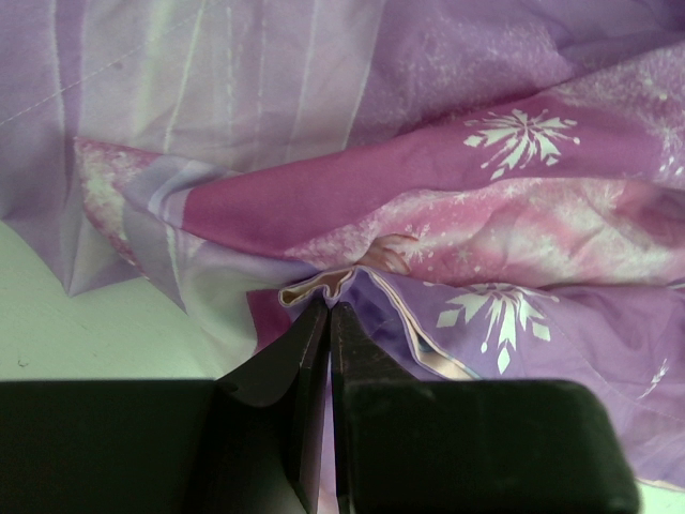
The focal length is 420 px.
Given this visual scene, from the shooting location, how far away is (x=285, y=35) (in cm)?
15.9

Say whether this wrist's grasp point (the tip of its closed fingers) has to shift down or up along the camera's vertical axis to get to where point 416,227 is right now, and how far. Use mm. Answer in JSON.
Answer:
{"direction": "up", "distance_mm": 31}

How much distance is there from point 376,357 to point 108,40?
13.7 centimetres

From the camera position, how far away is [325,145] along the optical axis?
0.555 feet

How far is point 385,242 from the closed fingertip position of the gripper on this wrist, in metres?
0.04

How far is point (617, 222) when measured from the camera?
20.5 centimetres

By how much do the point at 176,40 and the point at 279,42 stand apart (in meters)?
0.04

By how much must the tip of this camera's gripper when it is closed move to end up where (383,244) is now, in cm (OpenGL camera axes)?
(2.1, 2.4, -2.3)

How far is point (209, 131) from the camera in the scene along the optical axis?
0.15 m

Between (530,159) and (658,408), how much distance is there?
211 mm

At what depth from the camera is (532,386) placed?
0.03 m

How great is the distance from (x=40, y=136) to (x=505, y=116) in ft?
0.52

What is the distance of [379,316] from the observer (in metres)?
0.15

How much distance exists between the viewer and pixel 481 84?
0.17 metres

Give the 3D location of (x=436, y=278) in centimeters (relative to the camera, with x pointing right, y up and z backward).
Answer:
(4.0, -0.7, -18.5)

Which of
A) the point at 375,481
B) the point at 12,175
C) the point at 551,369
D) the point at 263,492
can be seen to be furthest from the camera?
the point at 551,369

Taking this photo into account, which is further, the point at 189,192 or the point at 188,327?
the point at 188,327

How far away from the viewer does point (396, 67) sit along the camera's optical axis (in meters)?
0.17

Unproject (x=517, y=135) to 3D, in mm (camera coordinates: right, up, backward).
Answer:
(58, 43, -141)

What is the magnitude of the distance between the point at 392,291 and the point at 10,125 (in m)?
0.14

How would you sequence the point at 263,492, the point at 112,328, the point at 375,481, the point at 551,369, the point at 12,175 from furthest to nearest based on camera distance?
the point at 551,369 > the point at 112,328 > the point at 12,175 > the point at 263,492 > the point at 375,481

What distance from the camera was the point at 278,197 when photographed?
0.460 feet

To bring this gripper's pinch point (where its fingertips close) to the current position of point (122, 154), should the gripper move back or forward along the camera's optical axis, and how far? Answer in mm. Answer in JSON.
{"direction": "back", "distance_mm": 21}

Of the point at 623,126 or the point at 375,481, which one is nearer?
the point at 375,481

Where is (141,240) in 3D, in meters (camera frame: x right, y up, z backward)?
(-0.064, 0.007, -0.132)

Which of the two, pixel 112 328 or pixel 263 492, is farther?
pixel 112 328

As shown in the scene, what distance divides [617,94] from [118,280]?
0.647 feet
